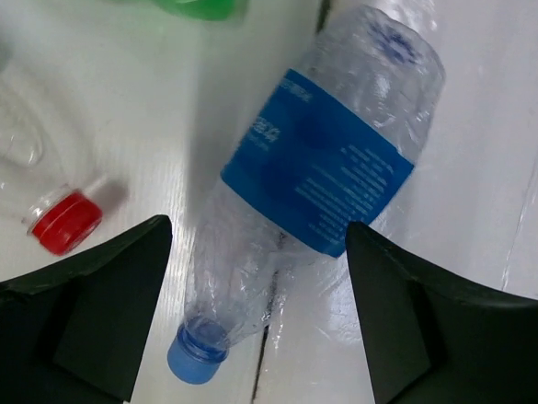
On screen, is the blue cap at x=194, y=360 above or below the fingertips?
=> below
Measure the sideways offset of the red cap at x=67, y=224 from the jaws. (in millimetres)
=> 94 millimetres left
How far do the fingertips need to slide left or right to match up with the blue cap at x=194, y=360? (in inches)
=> 1.5 inches left
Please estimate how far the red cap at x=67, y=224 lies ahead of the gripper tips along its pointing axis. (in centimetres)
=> ~1.4 centimetres
